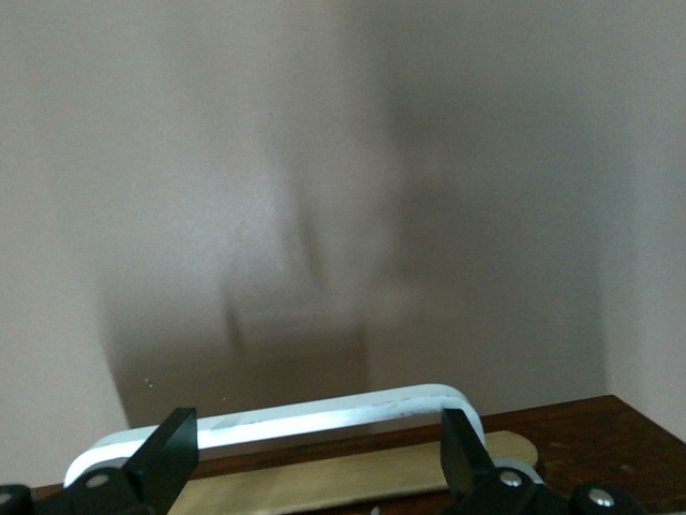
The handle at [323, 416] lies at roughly 6.4 inches from the camera.
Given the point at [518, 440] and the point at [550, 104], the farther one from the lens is the point at [550, 104].
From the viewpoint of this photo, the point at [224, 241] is 11.1 inches away.
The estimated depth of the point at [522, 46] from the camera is 10.4 inches.
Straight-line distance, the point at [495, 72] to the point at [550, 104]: 1.7 inches.
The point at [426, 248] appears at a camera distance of 11.3 inches.
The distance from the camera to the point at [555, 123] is 10.7 inches.
